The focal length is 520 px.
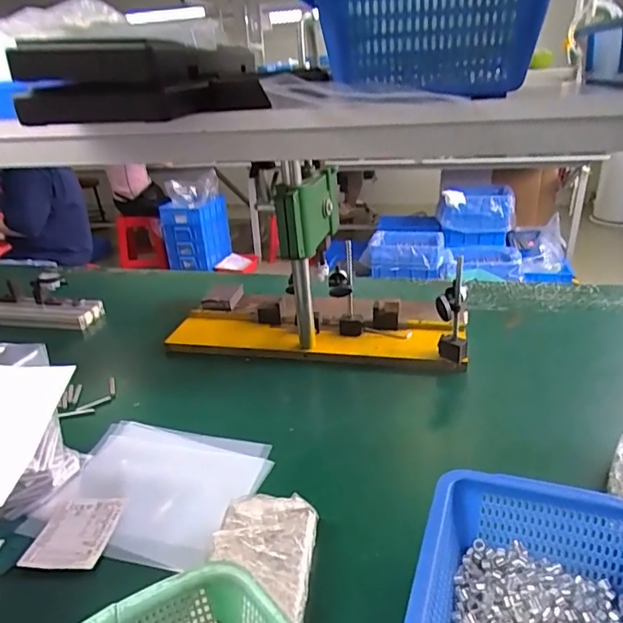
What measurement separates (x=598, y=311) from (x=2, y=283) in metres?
1.51

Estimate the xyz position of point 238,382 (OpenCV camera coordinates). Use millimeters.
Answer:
(-144, 140, 1014)

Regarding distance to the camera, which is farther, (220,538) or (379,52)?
(220,538)

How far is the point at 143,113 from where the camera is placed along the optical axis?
0.48 m

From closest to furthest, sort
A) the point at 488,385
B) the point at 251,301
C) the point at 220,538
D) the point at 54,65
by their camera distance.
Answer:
the point at 54,65 < the point at 220,538 < the point at 488,385 < the point at 251,301

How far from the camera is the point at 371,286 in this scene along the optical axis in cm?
135.2

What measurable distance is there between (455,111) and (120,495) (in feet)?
2.09

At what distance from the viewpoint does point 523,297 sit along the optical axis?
1236mm

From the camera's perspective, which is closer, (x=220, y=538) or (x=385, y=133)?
(x=385, y=133)

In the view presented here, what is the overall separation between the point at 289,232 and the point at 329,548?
0.51 m

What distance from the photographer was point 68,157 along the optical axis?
1.976ft

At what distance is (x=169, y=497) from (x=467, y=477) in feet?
1.29

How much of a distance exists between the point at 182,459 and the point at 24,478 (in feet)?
0.68

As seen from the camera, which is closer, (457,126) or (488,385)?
(457,126)

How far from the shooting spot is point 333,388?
3.033 feet

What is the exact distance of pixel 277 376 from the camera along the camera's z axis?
1.00 meters

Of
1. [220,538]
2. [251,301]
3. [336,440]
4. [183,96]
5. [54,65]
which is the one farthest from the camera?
[251,301]

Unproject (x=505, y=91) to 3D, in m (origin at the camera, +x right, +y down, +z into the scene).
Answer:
(0.180, -0.204, 0.478)

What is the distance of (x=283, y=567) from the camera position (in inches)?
21.42

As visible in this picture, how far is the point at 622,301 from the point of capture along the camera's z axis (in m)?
1.20

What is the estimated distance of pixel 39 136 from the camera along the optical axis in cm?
59.8

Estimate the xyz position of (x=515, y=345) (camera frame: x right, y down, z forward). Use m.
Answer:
(0.413, 0.069, 1.046)

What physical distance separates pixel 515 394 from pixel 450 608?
0.48 m
